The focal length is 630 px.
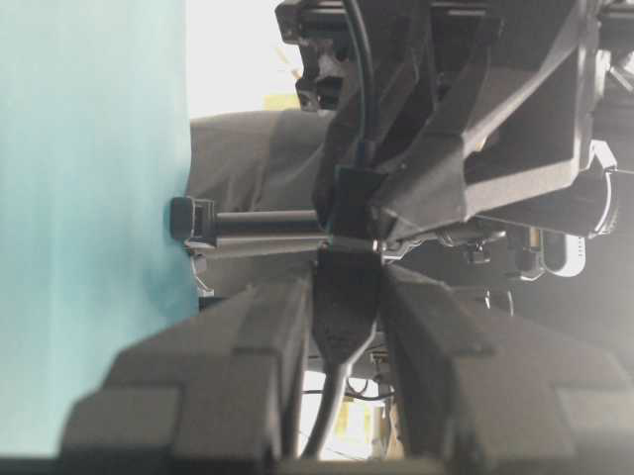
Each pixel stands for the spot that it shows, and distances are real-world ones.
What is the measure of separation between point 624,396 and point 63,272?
33.7 centimetres

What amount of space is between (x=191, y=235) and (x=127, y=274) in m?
0.094

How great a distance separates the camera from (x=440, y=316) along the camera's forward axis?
101 mm

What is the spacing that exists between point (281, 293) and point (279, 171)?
33.88 inches

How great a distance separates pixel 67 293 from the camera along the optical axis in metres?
0.364

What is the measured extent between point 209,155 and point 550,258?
2.129 ft

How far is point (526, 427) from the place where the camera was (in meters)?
0.069

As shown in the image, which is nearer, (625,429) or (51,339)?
(625,429)

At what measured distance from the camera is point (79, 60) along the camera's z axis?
37.8cm

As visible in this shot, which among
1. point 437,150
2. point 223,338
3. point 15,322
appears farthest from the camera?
point 15,322

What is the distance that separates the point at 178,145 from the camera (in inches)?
20.75

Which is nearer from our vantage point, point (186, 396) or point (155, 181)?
point (186, 396)

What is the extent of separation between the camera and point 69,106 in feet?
1.204

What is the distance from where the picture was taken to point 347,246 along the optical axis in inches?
6.19

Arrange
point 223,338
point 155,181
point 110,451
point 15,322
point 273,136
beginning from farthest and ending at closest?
point 273,136 > point 155,181 > point 15,322 > point 223,338 > point 110,451

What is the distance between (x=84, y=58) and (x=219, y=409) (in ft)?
1.175

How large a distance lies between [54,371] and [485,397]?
1.069 ft

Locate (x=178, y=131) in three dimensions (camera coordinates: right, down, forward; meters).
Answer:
(-0.106, -0.086, 0.527)

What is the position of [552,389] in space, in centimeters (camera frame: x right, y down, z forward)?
(3.0, 1.9, 7.5)

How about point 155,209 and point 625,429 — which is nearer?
point 625,429

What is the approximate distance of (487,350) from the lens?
0.280 ft

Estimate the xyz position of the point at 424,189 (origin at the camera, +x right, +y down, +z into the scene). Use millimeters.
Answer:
(26, -10, 140)

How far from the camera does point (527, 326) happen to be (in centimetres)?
9.4
